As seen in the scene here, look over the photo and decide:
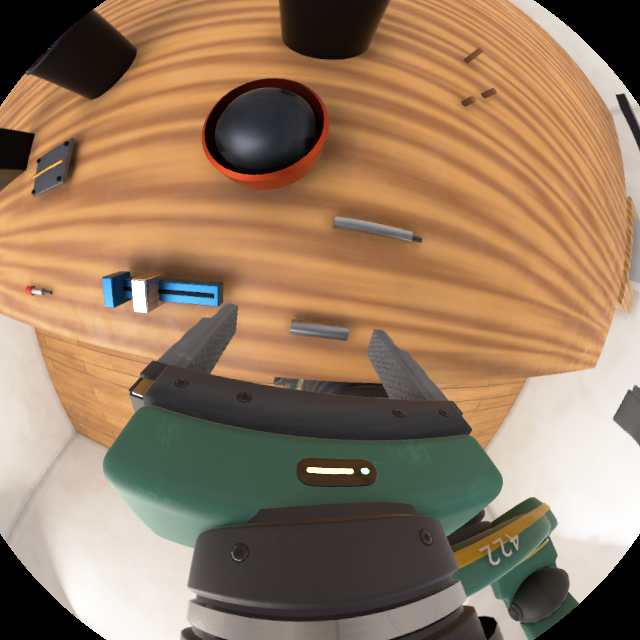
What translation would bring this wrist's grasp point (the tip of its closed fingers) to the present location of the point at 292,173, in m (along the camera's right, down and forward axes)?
(-0.008, -0.117, -0.039)

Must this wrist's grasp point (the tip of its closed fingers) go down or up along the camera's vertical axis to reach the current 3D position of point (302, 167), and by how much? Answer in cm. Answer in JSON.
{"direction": "up", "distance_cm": 12.1}

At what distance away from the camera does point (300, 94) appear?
127 mm

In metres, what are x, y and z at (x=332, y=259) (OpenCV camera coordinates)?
(0.012, -0.060, 0.226)

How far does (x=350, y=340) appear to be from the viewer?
258mm

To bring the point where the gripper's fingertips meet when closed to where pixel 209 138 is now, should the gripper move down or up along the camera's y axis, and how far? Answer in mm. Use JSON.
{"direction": "up", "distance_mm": 155}

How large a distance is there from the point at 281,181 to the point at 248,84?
0.318 feet

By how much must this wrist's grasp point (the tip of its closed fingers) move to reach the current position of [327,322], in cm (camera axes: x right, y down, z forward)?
(2.0, -0.6, 6.3)

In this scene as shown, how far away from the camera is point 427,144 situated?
185mm

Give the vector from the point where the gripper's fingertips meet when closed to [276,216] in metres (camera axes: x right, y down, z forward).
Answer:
(-0.030, -0.109, 0.021)

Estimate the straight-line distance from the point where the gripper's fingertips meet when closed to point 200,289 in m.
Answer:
0.110

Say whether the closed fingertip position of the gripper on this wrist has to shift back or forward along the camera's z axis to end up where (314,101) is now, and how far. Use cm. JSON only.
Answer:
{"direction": "back", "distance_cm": 5.9}

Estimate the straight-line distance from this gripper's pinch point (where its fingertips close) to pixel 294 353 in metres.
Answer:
0.080

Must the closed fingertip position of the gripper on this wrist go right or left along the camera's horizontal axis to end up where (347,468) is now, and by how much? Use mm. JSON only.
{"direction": "right", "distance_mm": 18}

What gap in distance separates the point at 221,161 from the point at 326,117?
0.093 m

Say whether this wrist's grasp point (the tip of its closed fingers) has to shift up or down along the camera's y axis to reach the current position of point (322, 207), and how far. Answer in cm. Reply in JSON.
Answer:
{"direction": "up", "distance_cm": 11.8}

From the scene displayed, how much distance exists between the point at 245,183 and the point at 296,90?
0.312ft

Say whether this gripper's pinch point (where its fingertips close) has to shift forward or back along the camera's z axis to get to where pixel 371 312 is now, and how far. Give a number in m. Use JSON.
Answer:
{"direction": "forward", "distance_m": 0.063}

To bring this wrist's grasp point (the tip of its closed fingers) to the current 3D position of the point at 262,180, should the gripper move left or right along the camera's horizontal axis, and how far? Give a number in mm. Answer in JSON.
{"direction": "left", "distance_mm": 30}

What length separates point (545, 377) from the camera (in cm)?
121.1
